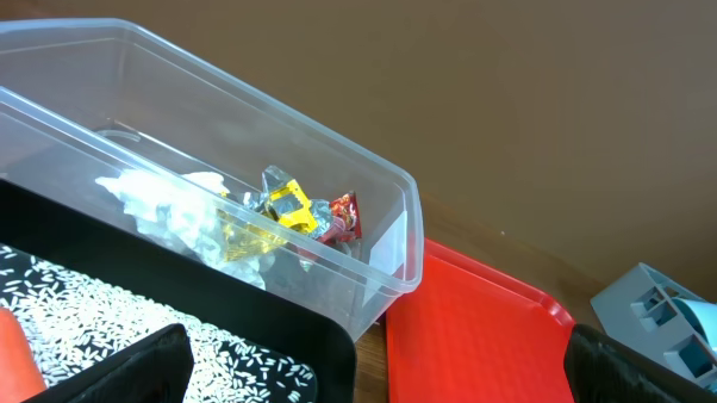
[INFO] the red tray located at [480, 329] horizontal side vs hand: Right.
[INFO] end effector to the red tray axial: 0.25 metres.
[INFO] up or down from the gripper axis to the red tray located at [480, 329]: Down.
